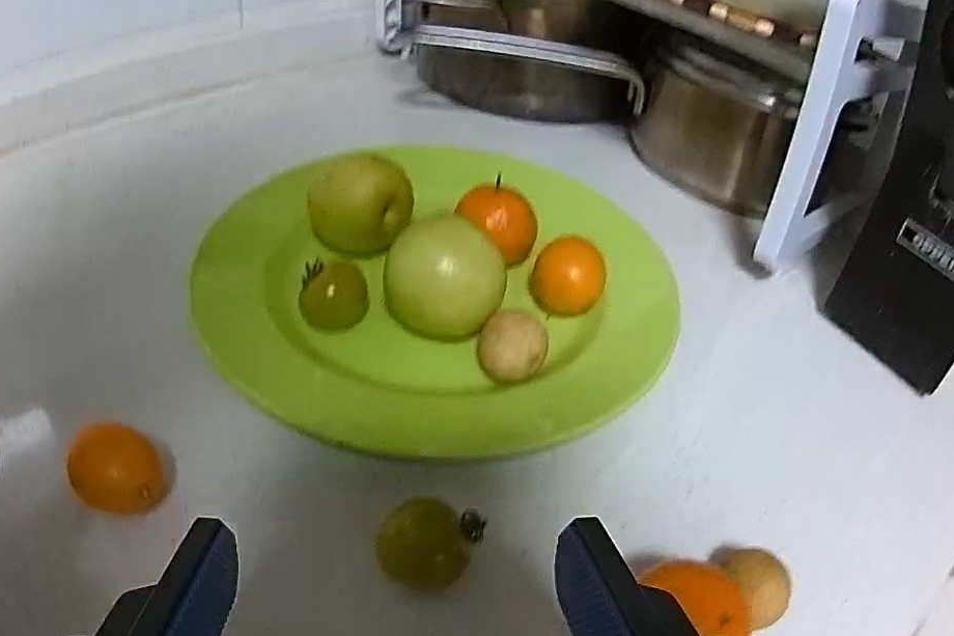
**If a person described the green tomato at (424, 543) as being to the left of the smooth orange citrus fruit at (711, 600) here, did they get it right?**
Yes

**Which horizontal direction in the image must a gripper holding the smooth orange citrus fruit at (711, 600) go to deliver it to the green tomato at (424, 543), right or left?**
Left

